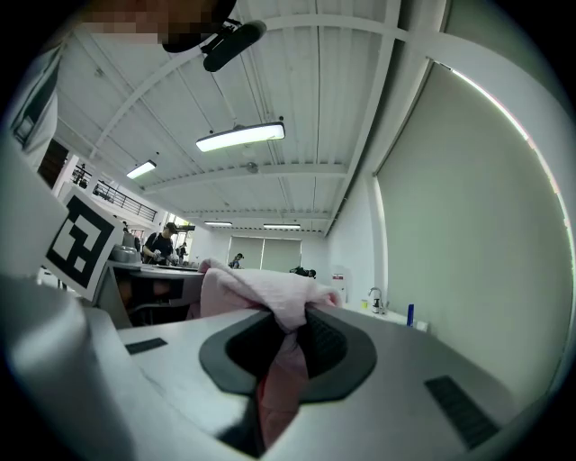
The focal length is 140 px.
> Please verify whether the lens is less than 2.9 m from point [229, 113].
Yes.
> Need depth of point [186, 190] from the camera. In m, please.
Point [186, 190] sits about 3.11 m away.
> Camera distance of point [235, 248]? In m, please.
Roughly 5.69 m from the viewpoint.
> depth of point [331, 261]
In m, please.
It's 4.25 m away.
